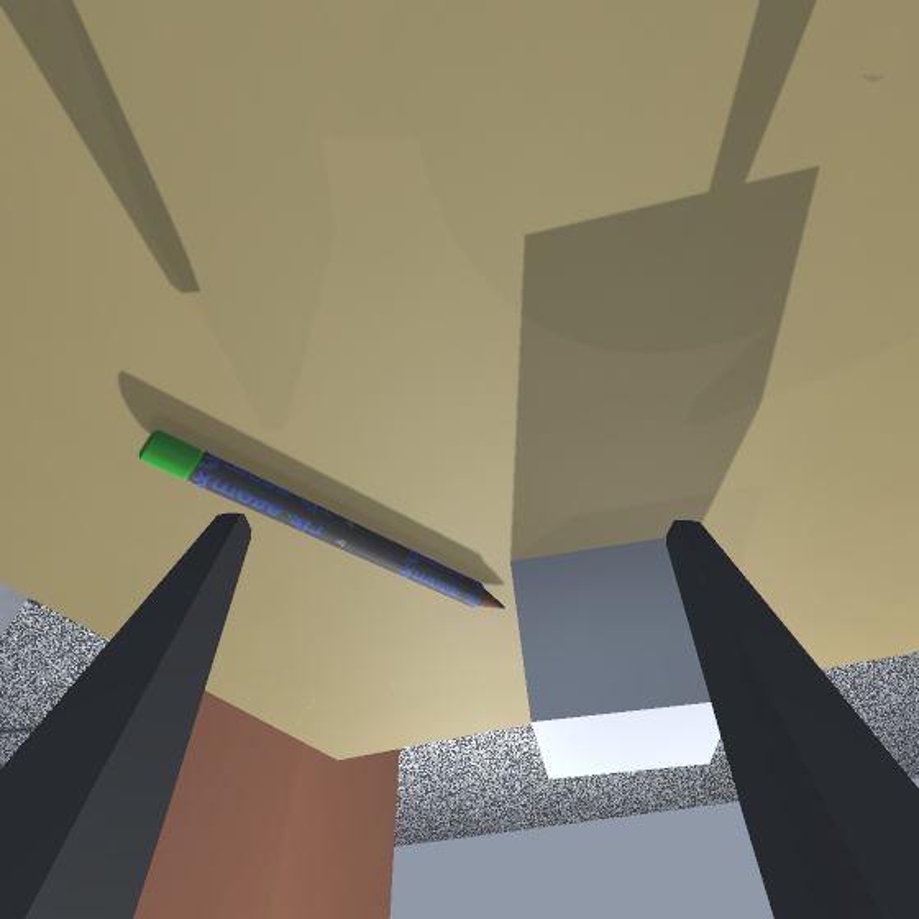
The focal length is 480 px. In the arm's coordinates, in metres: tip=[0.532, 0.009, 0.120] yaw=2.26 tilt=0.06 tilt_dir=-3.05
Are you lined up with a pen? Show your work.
Pen: at (307, 517)
Going straight down, the gripper lands at: (457, 454)
Offset right in the picture ≈ -0.044 m
Offset up in the picture ≈ -0.017 m
Picture right, in the arm's axes = (cos(yaw), sin(yaw)) = (cos(2.26), sin(2.26)) = (-0.636, 0.772)
Picture up, in the arm's axes = (-sin(yaw), cos(yaw)) = (-0.772, -0.636)
Move = offset right · picture right + offset up · picture up = -0.044 · (-0.636, 0.772) + (-0.017) · (-0.772, -0.636) = (0.041, -0.023) m
Target = tip + move = (0.532, 0.009) + (0.041, -0.023) = (0.573, -0.014) m
Length of the move = √(0.041² + (-0.023)²) = 0.047 m
Lined up (within 0.02 m)? 0.047 ≥ 0.02, so no
